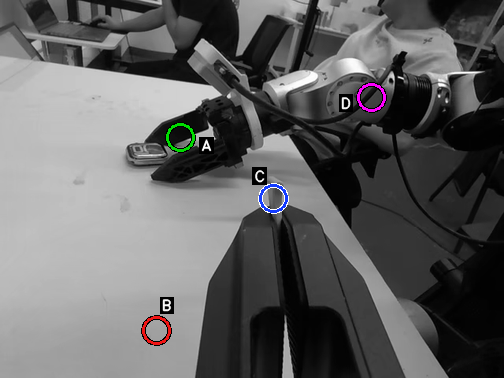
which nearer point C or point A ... point C
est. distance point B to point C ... 13.5 cm
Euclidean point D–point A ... 21.4 cm
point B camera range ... 17.7 cm
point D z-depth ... 31.5 cm
